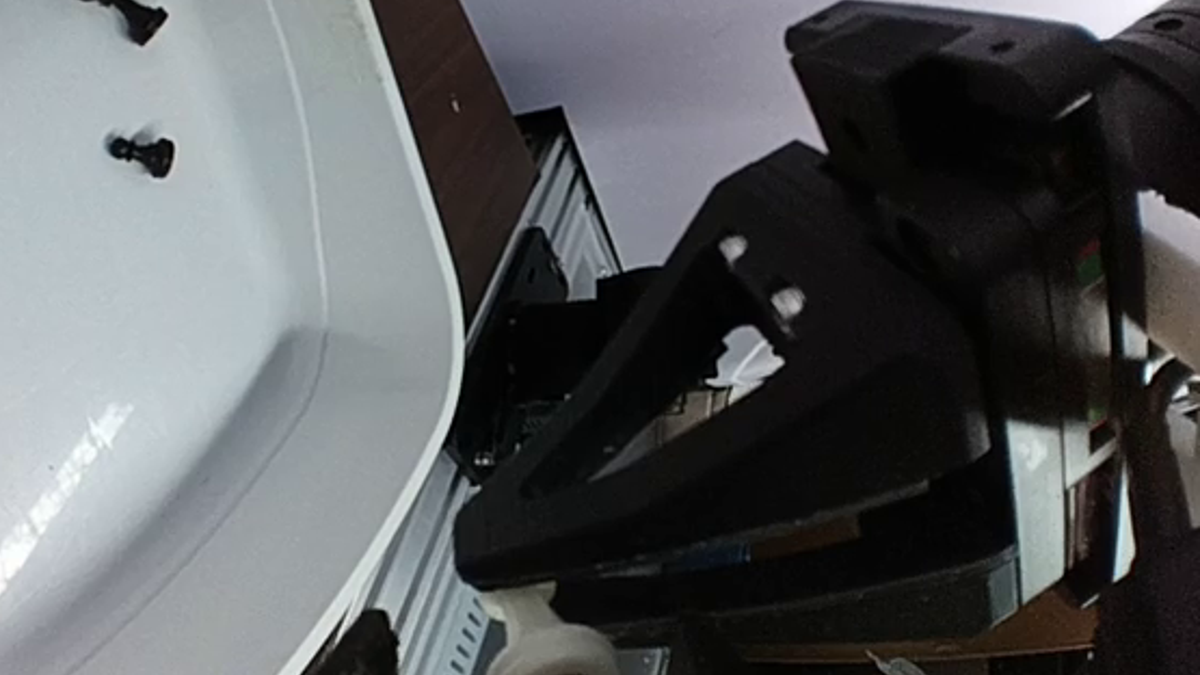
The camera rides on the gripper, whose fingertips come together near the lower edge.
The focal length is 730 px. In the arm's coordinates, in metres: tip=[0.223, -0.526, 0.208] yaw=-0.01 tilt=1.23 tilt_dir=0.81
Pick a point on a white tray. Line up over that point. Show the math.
White tray: pixel (135, 414)
Where the gripper would land: (534, 646)
Offset right in the picture ≈ 0.053 m (measured in the arm's xy plane; from this camera angle, the point appears left of the landing spot)
Offset up in the picture ≈ 0.047 m
Picture right, in the arm's axes = (cos(yaw), sin(yaw)) = (cos(-0.01), sin(-0.01)) = (1.000, -0.010)
Picture up, in the arm's axes = (-sin(yaw), cos(yaw)) = (0.010, 1.000)
Move = offset right × picture right + offset up × picture up = 0.053 × (1.000, -0.010) + 0.047 × (0.010, 1.000) = (0.053, 0.046) m
New position = tip + move = (0.223, -0.526) + (0.053, 0.046) = (0.276, -0.480) m
Distance to move = √(0.053² + 0.046²) = 0.070 m
Lined up before the move (within 0.02 m)? 0.070 ≥ 0.02, so no
